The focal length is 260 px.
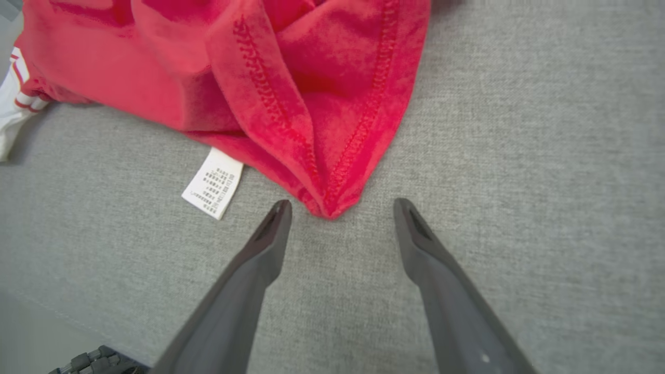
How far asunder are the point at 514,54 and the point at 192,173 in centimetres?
16.3

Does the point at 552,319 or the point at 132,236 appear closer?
the point at 552,319

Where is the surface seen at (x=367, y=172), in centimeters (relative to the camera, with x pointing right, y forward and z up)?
(1.4, 10.5, 0.5)

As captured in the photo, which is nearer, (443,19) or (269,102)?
(269,102)

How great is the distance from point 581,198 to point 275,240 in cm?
10.7

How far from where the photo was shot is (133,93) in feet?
0.46

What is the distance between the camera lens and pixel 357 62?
0.10 m

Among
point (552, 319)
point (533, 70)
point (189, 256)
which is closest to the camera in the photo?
point (552, 319)

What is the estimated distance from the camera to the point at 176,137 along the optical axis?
0.15 m

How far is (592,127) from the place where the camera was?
0.09 metres

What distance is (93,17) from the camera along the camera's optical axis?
0.19 meters

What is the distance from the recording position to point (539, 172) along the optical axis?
0.09 m

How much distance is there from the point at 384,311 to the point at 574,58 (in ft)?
0.42

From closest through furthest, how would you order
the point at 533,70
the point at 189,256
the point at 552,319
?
the point at 552,319
the point at 533,70
the point at 189,256

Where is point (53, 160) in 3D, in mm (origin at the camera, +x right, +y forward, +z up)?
(-205, 179, 19)

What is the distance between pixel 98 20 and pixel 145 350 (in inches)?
9.53

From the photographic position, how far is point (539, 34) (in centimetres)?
10.7

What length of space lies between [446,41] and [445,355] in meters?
0.12

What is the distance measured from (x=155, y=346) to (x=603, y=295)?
18.6 centimetres

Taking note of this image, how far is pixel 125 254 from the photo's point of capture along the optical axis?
0.455 ft

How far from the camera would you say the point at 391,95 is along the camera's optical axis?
107mm

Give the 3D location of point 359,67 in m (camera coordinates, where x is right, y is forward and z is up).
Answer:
(0.011, 0.105, 0.049)

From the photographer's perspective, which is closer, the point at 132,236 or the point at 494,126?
the point at 494,126
